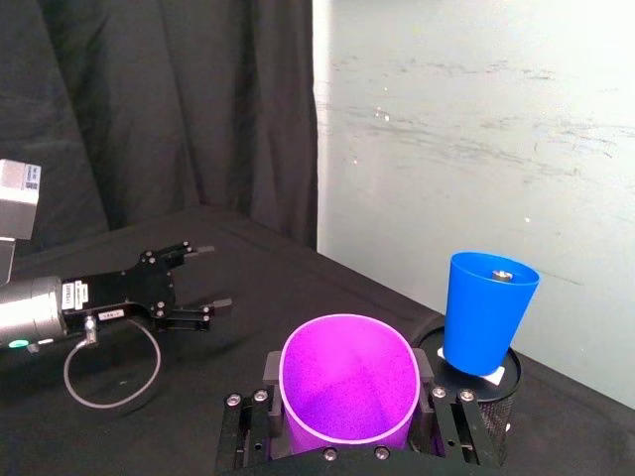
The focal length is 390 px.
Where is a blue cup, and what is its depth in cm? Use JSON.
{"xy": [485, 312], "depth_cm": 27.4}
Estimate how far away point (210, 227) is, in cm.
79.0
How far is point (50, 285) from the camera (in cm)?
35.0
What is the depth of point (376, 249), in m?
0.995
